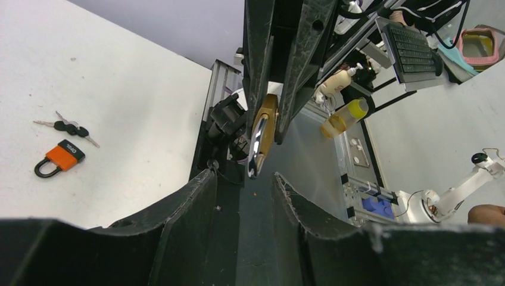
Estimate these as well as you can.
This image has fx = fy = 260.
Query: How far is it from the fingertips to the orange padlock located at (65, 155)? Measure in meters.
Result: ~0.442 m
